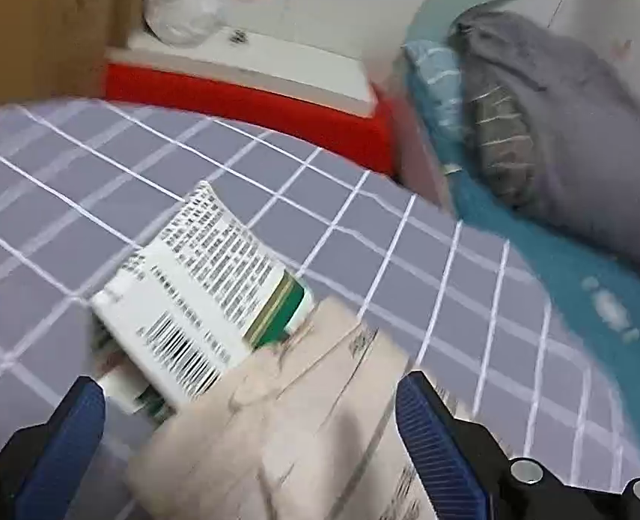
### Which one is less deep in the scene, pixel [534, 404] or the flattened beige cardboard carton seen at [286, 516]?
the flattened beige cardboard carton seen at [286, 516]

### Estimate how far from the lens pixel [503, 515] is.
68 millimeters

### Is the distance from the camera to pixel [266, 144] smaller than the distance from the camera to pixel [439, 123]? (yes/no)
yes

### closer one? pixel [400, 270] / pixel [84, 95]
pixel [400, 270]

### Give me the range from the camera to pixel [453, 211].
886 millimeters

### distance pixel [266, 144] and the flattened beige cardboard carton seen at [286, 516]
209 millimeters

